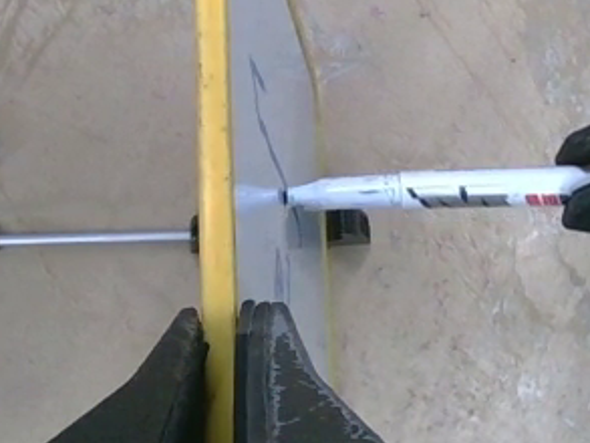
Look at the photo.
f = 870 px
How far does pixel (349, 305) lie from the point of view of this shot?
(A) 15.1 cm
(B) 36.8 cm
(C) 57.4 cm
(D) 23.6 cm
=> (B) 36.8 cm
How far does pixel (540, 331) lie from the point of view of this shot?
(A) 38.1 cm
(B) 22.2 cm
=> (A) 38.1 cm
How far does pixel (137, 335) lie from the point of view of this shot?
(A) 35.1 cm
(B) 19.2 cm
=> (A) 35.1 cm
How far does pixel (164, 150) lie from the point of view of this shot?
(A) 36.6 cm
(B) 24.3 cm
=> (A) 36.6 cm
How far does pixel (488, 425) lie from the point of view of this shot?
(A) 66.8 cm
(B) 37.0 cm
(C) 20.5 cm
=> (B) 37.0 cm
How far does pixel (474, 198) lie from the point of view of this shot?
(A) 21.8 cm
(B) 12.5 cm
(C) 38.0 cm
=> (A) 21.8 cm
